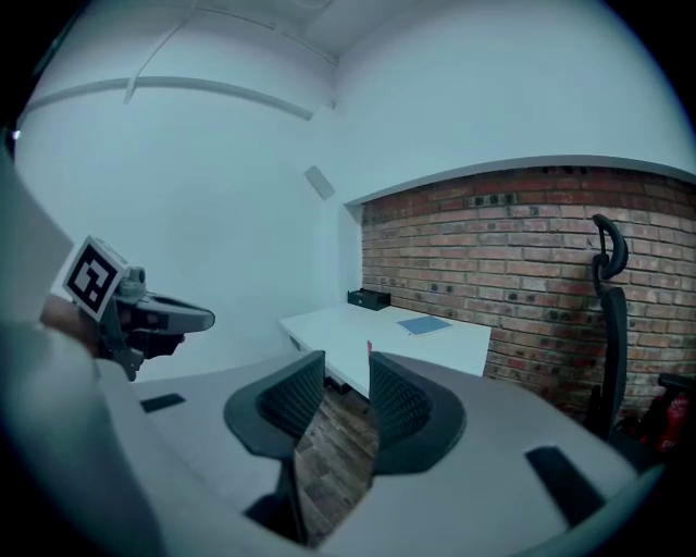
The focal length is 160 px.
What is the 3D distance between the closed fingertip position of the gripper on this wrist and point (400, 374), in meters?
0.047

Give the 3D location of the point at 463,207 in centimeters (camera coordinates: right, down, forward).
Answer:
(55.0, -31.3, 64.4)

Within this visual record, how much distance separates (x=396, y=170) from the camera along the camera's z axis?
730 mm

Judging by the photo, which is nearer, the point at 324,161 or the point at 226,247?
the point at 226,247

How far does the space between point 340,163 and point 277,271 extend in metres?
0.834

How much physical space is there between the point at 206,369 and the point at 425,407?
1.125m

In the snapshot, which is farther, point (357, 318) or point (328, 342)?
point (357, 318)

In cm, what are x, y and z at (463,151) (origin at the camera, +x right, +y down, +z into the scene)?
(47.4, -49.4, 48.7)

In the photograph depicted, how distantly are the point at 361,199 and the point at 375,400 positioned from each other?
1.031m

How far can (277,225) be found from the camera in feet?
3.010

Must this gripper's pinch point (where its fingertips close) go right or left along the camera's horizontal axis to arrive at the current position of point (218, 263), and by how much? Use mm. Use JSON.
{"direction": "left", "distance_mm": 662}

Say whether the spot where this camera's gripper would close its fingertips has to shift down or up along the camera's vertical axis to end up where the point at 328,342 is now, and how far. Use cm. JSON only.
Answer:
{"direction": "down", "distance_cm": 19.6}

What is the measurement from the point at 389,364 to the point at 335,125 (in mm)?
1520

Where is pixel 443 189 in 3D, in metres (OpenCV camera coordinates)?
(0.486, -0.423, 0.704)

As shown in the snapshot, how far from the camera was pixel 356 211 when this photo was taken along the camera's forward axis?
1.108 metres

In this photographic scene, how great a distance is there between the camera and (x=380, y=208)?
1.010m

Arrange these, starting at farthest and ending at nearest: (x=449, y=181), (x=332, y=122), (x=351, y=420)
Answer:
1. (x=332, y=122)
2. (x=351, y=420)
3. (x=449, y=181)

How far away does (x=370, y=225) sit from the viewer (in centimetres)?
108.0

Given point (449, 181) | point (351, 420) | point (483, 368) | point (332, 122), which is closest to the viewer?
point (483, 368)

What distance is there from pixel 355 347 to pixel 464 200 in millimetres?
800

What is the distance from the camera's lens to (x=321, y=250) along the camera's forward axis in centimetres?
112.0

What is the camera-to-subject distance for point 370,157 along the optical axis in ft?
2.721

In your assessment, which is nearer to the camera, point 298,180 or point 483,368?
point 483,368

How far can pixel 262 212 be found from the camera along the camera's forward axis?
0.852 m

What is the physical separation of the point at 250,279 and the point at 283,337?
41.1cm

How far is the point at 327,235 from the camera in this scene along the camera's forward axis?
1.097m

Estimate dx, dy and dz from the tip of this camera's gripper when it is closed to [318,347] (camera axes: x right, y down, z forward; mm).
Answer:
(-91, 201, 428)
